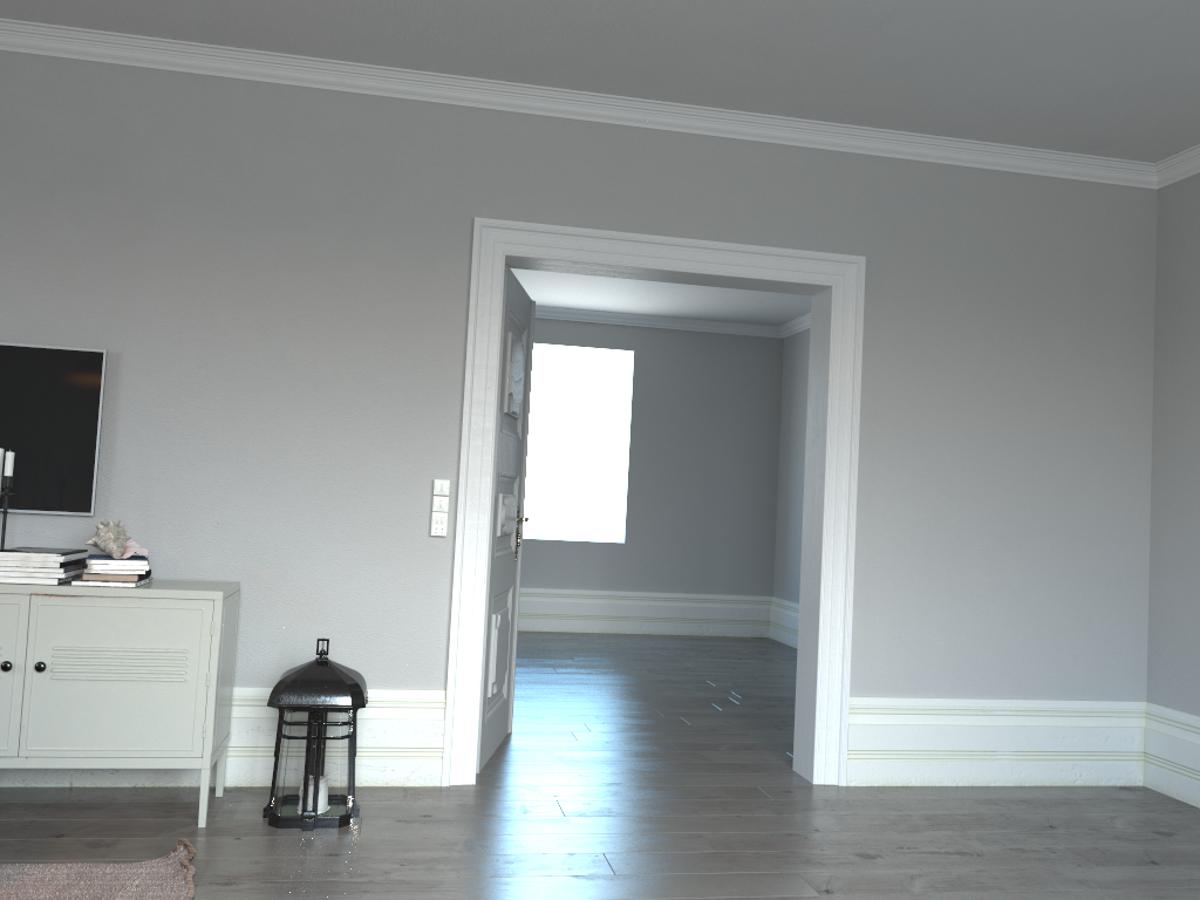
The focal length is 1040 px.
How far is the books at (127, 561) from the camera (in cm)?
348.7
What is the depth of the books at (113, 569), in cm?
348.8
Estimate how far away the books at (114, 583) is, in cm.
348.2
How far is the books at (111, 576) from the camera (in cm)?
350.1
